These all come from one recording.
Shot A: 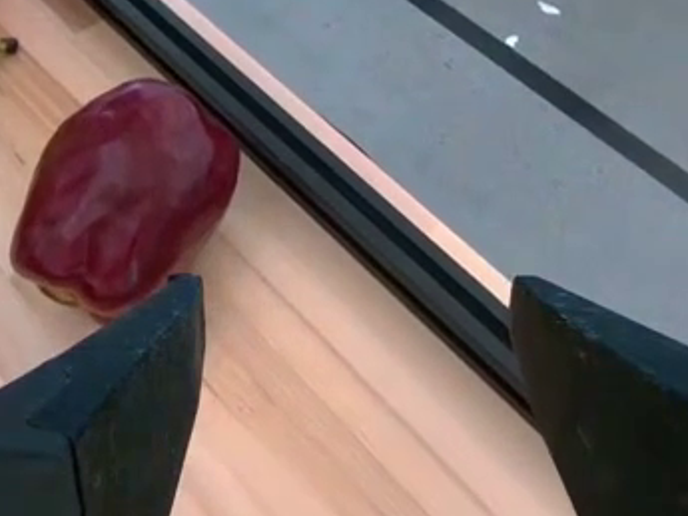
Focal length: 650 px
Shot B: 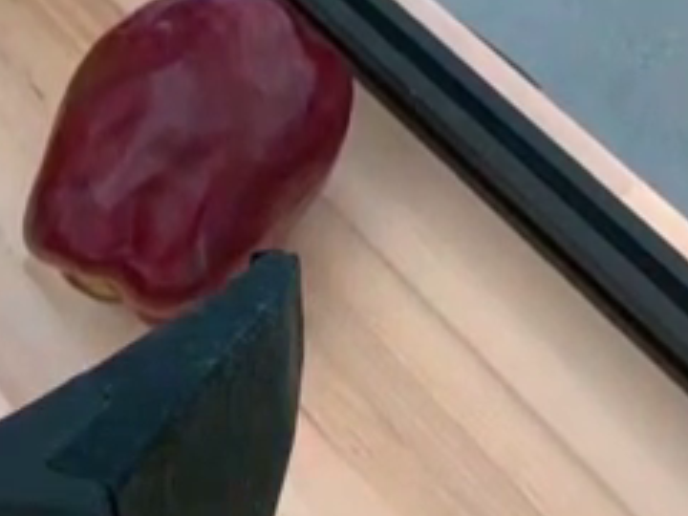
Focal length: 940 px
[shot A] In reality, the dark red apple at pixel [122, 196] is 6 centimetres wide.
